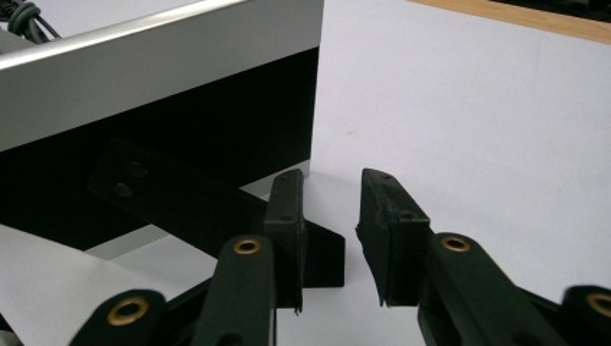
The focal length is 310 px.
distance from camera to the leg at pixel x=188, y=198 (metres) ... 0.143
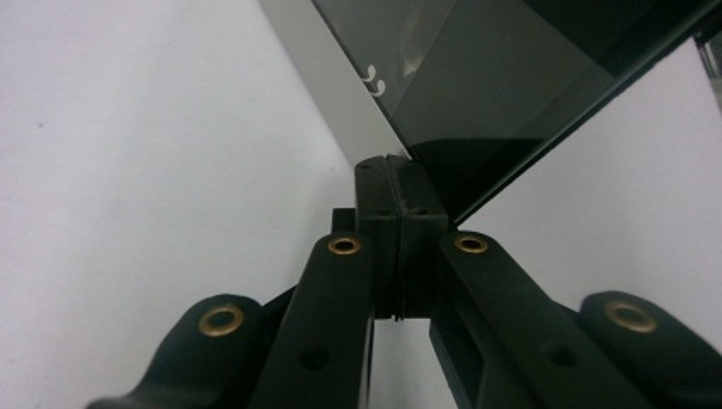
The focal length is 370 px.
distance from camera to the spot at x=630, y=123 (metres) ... 0.148
